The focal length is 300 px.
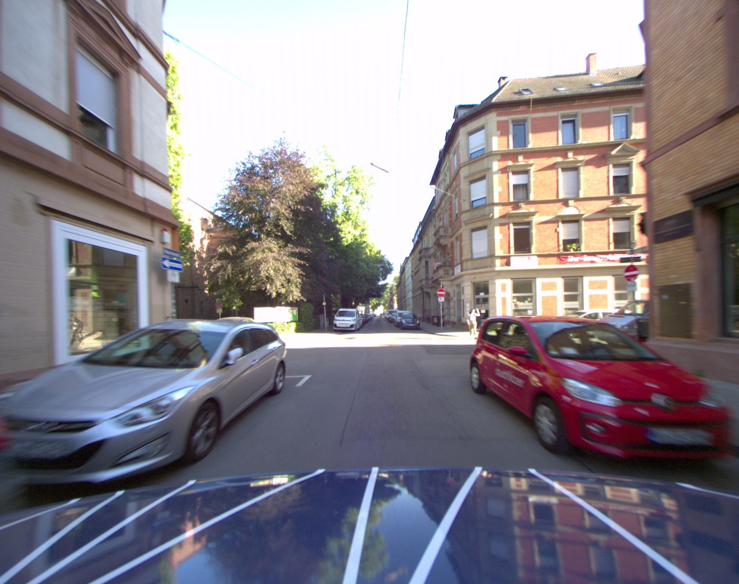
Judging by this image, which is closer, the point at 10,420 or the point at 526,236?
the point at 10,420

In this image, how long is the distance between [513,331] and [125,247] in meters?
8.24

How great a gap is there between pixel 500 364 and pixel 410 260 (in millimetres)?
55992

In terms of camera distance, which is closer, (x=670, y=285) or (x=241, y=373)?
(x=241, y=373)

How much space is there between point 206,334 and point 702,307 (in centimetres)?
888

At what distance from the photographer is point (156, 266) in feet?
26.2

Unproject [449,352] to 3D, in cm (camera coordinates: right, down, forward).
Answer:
(317, 241, 1186)

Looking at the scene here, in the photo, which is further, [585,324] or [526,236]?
[526,236]

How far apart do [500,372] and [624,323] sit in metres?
10.0

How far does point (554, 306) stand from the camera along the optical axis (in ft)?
64.4

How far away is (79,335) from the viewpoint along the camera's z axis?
6450 mm

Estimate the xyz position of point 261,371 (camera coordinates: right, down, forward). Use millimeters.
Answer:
(-1800, 1336, 5033)

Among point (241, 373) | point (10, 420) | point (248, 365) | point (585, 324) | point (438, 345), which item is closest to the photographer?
point (10, 420)

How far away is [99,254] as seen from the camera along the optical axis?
6.46 m

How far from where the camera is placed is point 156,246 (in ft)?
26.3

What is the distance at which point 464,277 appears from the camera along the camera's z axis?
22.1 metres

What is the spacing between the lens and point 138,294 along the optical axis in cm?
742

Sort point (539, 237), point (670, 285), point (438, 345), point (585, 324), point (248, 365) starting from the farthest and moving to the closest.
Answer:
point (539, 237) → point (585, 324) → point (438, 345) → point (670, 285) → point (248, 365)

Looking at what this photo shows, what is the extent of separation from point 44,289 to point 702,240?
39.0ft

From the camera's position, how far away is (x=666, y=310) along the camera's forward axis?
6335 mm

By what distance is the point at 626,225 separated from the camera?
19.6m

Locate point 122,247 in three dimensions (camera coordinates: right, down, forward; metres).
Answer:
(-5.52, -0.97, 7.02)

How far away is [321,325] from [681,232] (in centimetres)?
2633
